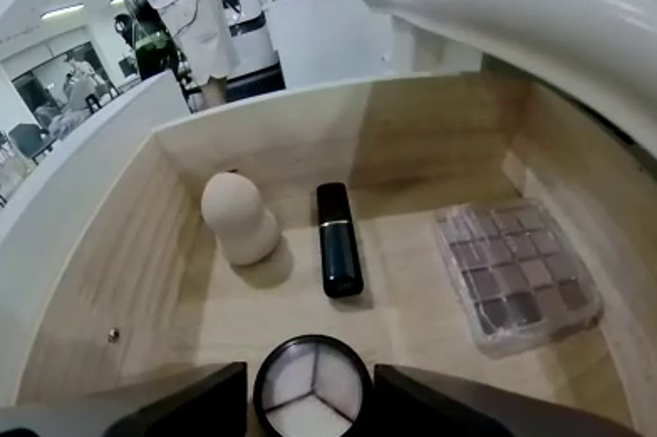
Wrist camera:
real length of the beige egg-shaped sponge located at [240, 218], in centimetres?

5.7 cm

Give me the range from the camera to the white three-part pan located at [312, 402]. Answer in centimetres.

9.5 cm

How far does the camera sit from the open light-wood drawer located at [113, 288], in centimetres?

10.3 cm

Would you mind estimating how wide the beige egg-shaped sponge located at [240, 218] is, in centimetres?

3.2 cm

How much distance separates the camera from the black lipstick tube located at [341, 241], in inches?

5.4 in

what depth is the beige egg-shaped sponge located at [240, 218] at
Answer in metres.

0.133 m

